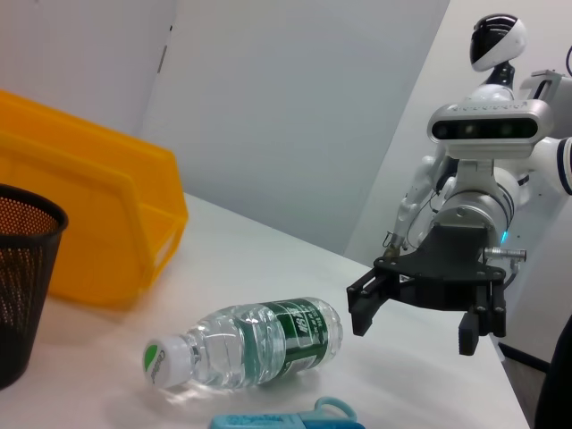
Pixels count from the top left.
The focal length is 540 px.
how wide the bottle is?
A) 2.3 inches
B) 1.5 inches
A)
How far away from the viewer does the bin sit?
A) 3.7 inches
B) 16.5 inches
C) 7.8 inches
B)
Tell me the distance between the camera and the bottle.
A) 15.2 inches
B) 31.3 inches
A)
